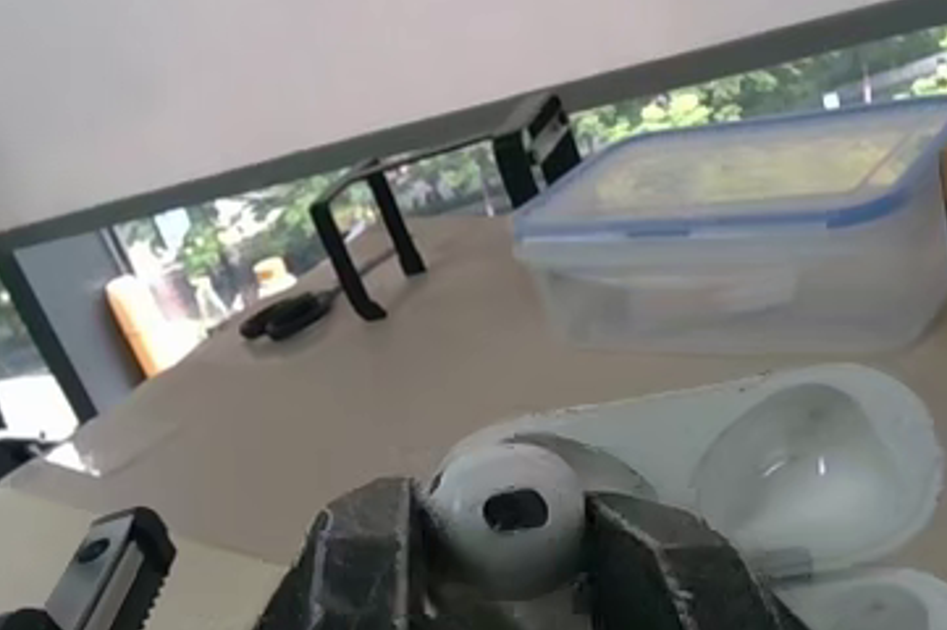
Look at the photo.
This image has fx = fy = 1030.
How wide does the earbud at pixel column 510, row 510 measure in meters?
Something like 0.014m.
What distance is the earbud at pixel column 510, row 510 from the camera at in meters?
Maybe 0.095m.
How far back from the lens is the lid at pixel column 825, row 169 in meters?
It's 0.437m away.
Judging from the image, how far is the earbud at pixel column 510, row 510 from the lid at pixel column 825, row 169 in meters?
0.394m
